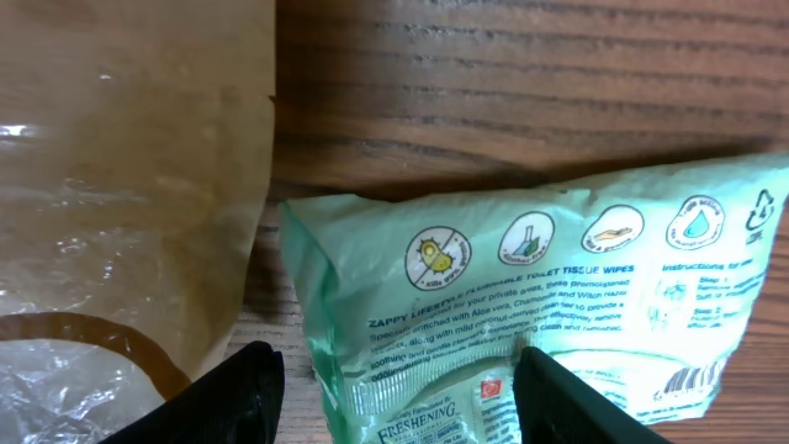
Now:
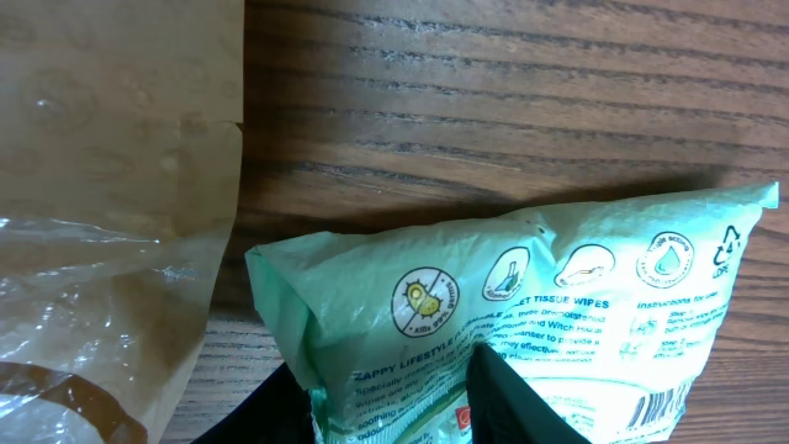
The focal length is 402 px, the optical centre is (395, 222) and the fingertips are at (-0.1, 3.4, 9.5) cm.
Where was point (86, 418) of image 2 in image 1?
[141, 368]
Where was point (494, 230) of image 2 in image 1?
[512, 195]
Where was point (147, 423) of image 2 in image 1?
[193, 377]
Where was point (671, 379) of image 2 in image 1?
[707, 352]
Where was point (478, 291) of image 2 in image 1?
[494, 253]
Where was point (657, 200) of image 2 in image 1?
[688, 165]
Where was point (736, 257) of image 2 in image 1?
[771, 224]
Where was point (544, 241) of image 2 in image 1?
[568, 204]
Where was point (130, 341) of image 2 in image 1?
[177, 299]
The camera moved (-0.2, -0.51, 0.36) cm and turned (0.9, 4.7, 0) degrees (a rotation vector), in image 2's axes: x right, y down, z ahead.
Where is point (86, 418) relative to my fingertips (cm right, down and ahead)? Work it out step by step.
In image 1: (141, 368)
Lens distortion: small
Corrected for the turn = (141, 368) rotated by (-0.9, -4.7, 0) degrees = (90, 384)
Disparity in y = 384 − 418 = -34 px
Pixels from centre = 384 − 222 = 162 px
Depth = (focal length × move down − pixels from centre × move ahead) / disparity = (402 × (-0.51) − 162 × 0.36) / (-34) = (-205.02 − 58.32) / (-34) = -263.34 / (-34) = 7.7 cm
Right of the camera = (x − centre x) × depth / focal length = (86 − 395) × 7.7 / 402 = -5.9 cm
Down from the camera = (y − centre y) × depth / focal length = (418 − 222) × 7.7 / 402 = 3.8 cm
From the fingertips = (right, down, depth) − fingertips = (-5.9, 3.8, 7.7) − (-0.1, 3.4, 9.5) = (-5.8, 0.4, -1.8) cm
Between the fingers? no
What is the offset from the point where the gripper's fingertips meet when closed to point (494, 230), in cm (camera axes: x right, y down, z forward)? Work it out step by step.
In image 1: (512, 195)
Lens distortion: small
Corrected for the turn = (512, 195) rotated by (-0.9, -4.7, 0) degrees = (477, 202)
Disparity in y = 202 − 230 = -28 px
Pixels from centre = 202 − 222 = -20 px
Depth = (focal length × move down − pixels from centre × move ahead) / disparity = (402 × (-0.51) − (-20) × 0.36) / (-28) = (-205.02 − (-7.2)) / (-28) = -197.82 / (-28) = 7.1 cm
Right of the camera = (x − centre x) × depth / focal length = (494 − 395) × 7.1 / 402 = 1.7 cm
Down from the camera = (y − centre y) × depth / focal length = (230 − 222) × 7.1 / 402 = 0.1 cm
From the fingertips = (right, down, depth) − fingertips = (1.7, 0.1, 7.1) − (-0.1, 3.4, 9.5) = (1.8, -3.3, -2.4) cm
Between the fingers? no
